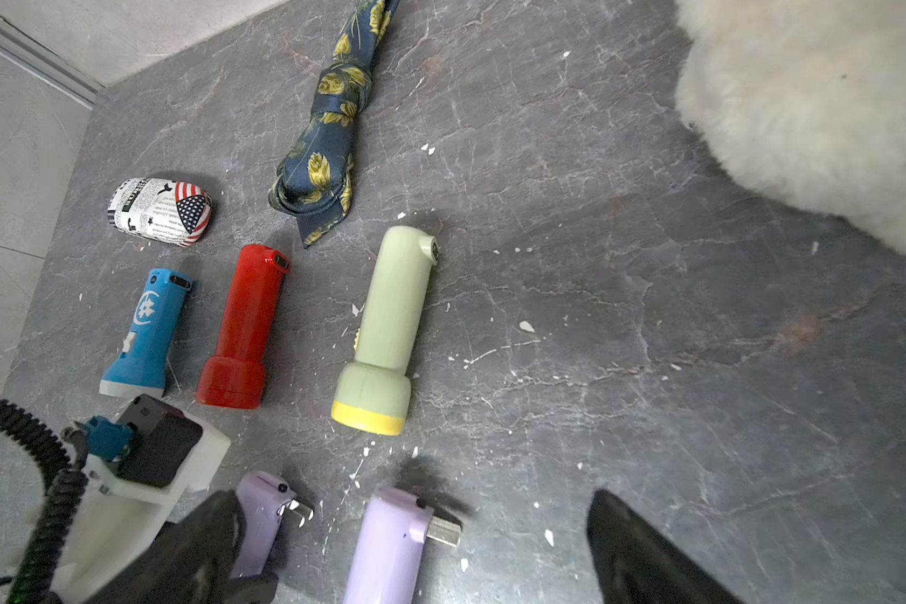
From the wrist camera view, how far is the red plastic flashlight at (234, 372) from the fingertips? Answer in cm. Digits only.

22

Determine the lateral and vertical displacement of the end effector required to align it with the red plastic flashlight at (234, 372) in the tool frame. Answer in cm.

left 14, down 7

